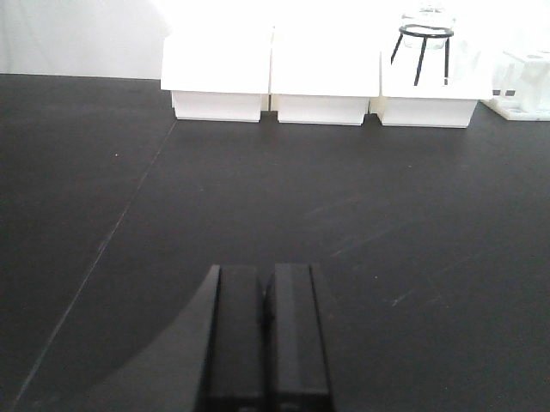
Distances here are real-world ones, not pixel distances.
Straight-line distance, the spot at pixel column 103, row 301 to the spot at pixel column 514, row 69: seventy-one centimetres.
The distance from the camera to the spot at pixel column 446, row 61 exceeds that to the spot at pixel column 524, row 172 by fifteen centimetres.
The estimated depth of the spot at pixel column 514, row 69 from the camera is seventy centimetres.
The spot at pixel column 127, row 187 lies at a distance from the spot at pixel column 446, row 61 of about fifty-three centimetres.
